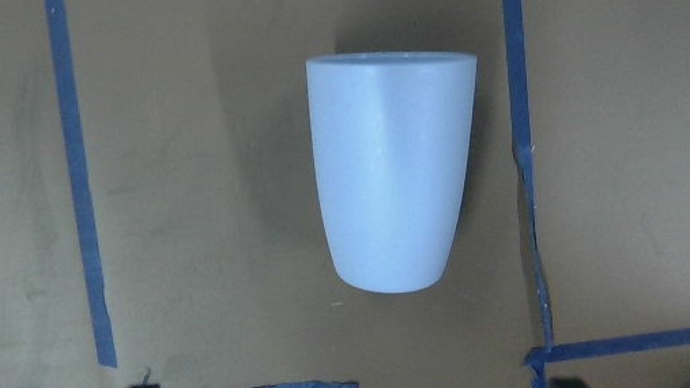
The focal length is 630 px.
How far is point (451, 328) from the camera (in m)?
0.354
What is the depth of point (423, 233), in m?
0.284
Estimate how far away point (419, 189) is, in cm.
27.8
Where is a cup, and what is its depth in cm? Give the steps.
Pixel: (389, 112)
Edge pixels: (316, 172), (464, 172)
Apparent size = 464 - 316 = 148 px
Physical size ≈ 6.7 cm
Distance from the camera = focal length × physical size / apparent size = 630 × 6.7 / 148 = 28.5 cm
